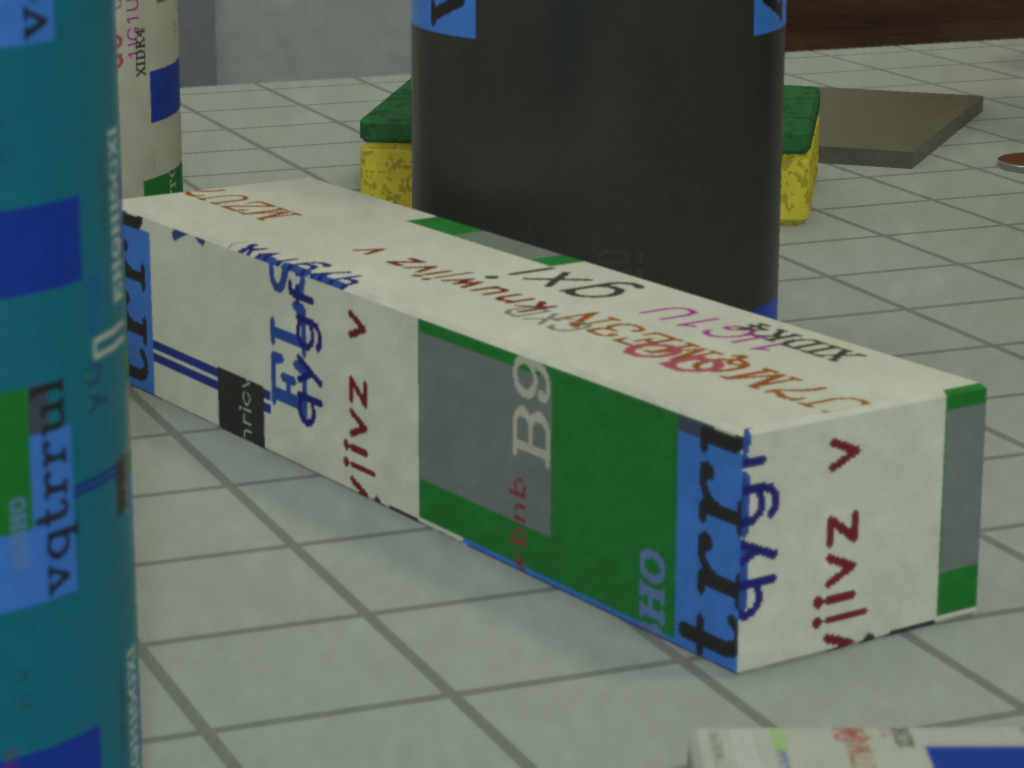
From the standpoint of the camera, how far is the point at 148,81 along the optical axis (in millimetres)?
556

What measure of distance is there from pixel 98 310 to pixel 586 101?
0.231m

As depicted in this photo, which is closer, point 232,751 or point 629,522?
point 232,751

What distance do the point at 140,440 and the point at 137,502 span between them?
3.7 centimetres

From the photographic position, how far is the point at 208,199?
20.55 inches

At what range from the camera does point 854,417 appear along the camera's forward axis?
37.8 centimetres

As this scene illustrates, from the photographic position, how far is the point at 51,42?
0.271 m

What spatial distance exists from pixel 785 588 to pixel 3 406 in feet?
0.455

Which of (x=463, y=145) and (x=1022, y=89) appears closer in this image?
(x=463, y=145)

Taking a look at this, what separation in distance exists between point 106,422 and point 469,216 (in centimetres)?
23.7

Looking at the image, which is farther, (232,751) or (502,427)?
(502,427)

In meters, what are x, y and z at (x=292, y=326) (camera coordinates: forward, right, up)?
(0.467, -0.038, 0.010)

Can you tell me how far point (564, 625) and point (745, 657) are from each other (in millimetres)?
32

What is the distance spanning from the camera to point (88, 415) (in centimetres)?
28.5

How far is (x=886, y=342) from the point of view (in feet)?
1.838

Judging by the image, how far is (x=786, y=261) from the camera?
635 millimetres

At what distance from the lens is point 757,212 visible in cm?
52.6

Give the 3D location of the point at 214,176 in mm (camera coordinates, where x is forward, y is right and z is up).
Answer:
(737, -81, 56)

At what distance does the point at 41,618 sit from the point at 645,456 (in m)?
0.124

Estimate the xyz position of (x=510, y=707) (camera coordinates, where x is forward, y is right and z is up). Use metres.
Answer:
(0.365, 0.000, -0.044)

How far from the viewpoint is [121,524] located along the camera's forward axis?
0.967 feet

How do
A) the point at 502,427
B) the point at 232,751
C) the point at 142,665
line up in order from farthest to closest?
the point at 502,427 > the point at 142,665 > the point at 232,751

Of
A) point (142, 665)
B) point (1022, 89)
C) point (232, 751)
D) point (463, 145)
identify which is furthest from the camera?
point (1022, 89)
